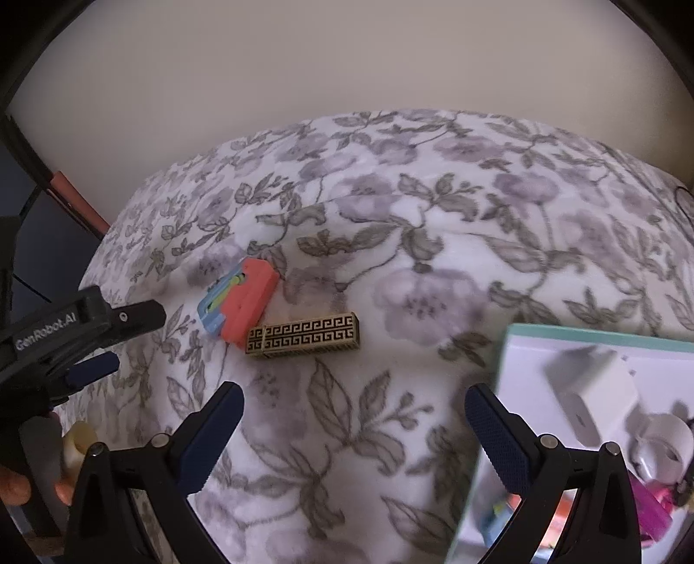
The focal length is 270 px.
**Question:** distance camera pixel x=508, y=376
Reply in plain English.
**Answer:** That's 14 cm.

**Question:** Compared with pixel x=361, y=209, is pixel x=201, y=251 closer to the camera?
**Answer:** nope

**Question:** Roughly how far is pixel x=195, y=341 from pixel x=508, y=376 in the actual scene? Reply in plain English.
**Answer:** roughly 25 cm

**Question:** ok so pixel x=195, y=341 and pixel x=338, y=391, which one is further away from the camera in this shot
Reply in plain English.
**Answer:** Pixel x=195, y=341 is the more distant one.

